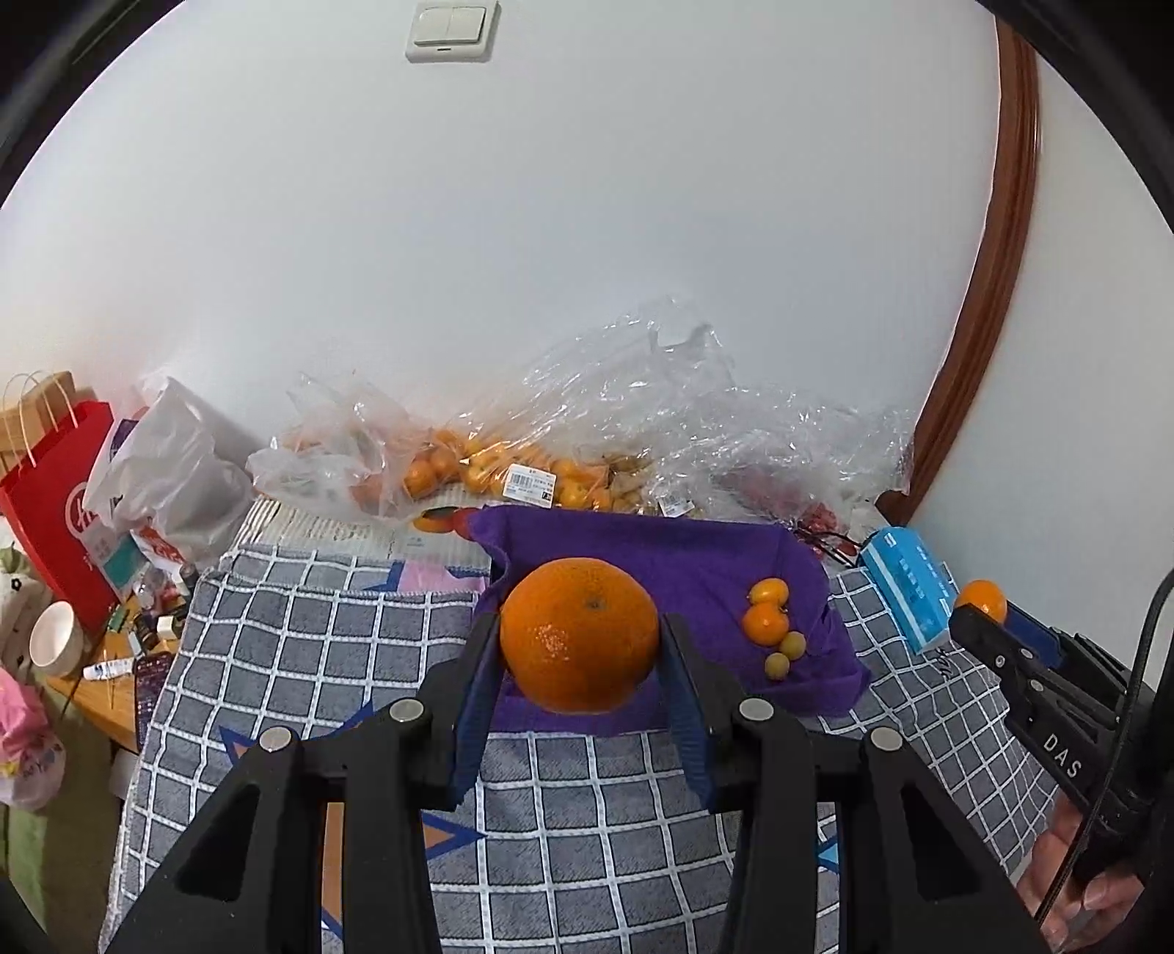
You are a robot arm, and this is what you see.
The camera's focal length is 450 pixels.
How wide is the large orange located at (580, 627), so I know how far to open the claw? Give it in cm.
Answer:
3.9
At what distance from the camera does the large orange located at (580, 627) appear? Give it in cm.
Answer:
10.2
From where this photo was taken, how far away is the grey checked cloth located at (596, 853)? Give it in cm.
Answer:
23.4
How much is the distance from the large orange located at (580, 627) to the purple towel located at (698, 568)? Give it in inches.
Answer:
14.9
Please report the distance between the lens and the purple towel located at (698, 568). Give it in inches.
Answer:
18.1
